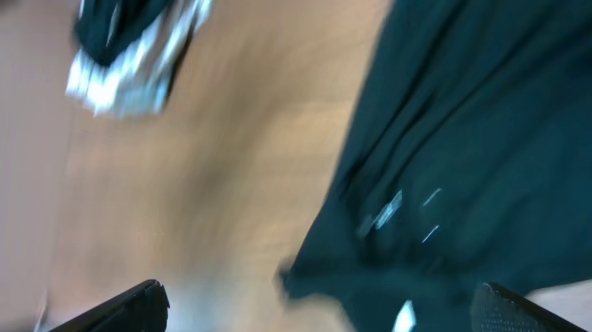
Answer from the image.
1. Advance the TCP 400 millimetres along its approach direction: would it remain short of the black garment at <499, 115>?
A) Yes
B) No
B
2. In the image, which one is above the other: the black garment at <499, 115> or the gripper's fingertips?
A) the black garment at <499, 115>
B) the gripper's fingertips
A
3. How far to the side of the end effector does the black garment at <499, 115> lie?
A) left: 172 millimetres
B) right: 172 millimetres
B
